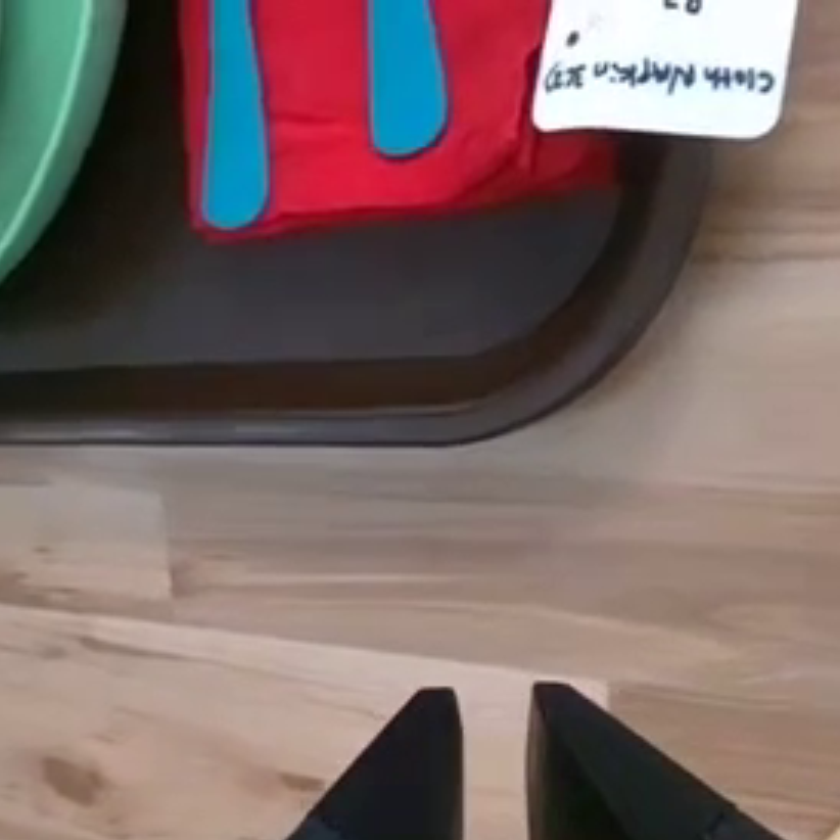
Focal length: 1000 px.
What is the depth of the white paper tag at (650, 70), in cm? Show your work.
Actual span ≈ 4.7 cm
Endpoints: (541, 70), (786, 70)
Span in the image = 786 − 541 = 245 px
Distance from the camera = focal length × actual span ÷ span in the image = 1000 × 4.7 ÷ 245 = 19.2 cm
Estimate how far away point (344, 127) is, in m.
0.24
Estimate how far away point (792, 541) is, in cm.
22.7
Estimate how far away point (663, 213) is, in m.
0.20
